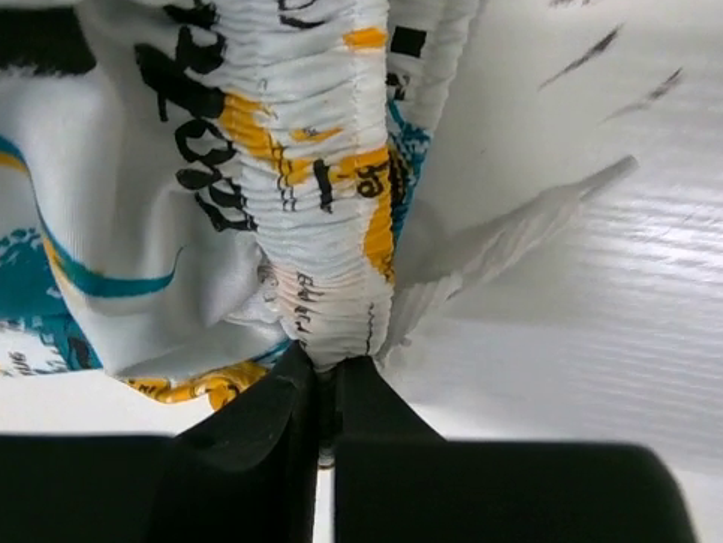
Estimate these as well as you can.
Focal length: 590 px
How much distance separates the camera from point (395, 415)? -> 8.6 centimeters
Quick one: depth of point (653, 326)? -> 14.1 centimeters
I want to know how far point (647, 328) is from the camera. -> 14.2 centimeters
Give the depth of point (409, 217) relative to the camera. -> 13.7 centimeters
